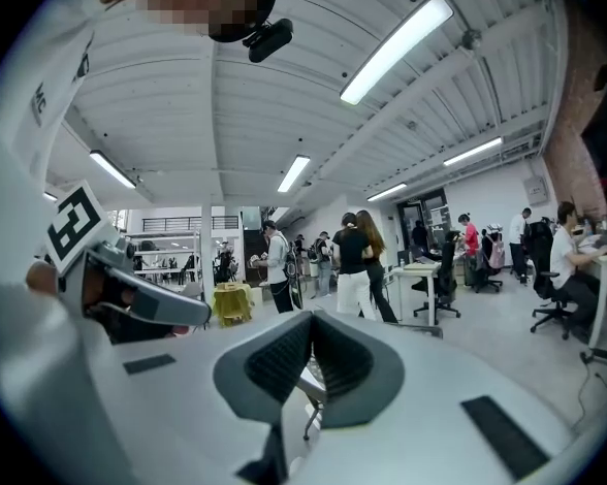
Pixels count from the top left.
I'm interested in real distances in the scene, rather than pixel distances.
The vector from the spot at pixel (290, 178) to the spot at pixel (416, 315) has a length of 2.92 m.
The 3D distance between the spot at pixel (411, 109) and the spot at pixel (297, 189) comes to 3.06 m.
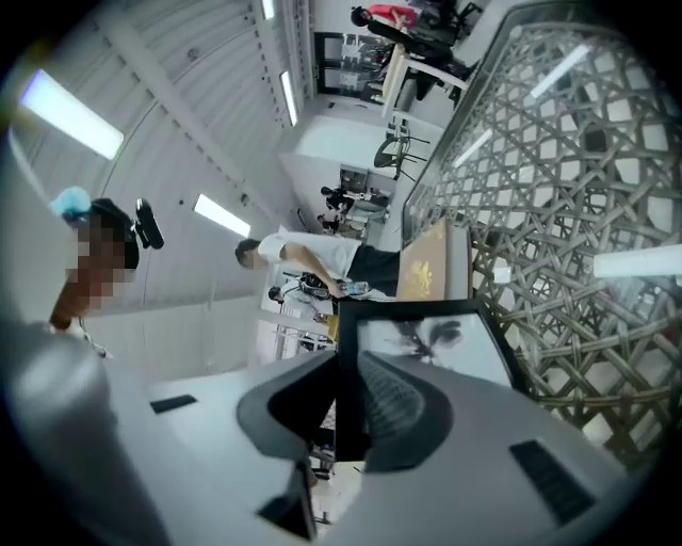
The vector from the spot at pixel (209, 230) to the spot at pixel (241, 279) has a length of 1.41 m.
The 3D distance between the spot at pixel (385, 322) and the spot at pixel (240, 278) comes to 3.71 m.
